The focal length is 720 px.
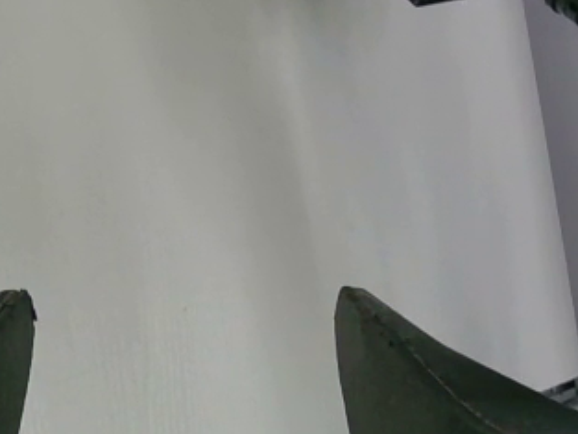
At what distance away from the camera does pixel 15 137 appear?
0.36m

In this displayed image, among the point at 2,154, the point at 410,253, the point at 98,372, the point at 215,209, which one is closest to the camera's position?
the point at 2,154

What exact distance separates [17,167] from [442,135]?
434 millimetres

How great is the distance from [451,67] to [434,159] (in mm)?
107

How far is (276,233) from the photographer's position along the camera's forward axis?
50.1cm

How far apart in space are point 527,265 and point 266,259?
0.39 metres

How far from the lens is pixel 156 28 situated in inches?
17.49

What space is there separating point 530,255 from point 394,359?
0.72 meters

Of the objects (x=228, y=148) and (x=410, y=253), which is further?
(x=410, y=253)

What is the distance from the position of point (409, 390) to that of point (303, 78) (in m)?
0.46

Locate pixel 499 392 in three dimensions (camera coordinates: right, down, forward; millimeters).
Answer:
(26, 22, 95)

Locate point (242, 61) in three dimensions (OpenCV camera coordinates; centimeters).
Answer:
(-3.3, -10.7, 50.0)

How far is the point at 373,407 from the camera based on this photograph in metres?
0.12

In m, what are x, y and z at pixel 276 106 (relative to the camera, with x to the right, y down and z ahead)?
(-0.010, -0.079, 0.519)

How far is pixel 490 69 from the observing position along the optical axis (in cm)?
78.4

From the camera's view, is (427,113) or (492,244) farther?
(492,244)

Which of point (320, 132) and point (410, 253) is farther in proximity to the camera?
point (410, 253)

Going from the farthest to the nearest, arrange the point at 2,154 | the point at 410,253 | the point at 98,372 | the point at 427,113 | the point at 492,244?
1. the point at 492,244
2. the point at 427,113
3. the point at 410,253
4. the point at 98,372
5. the point at 2,154

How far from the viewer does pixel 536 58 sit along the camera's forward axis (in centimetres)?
90.1

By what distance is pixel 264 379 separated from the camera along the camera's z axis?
0.47 m

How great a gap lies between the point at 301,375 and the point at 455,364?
40.5 centimetres

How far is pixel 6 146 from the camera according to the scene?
1.165 feet

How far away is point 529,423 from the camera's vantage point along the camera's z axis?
0.09 metres
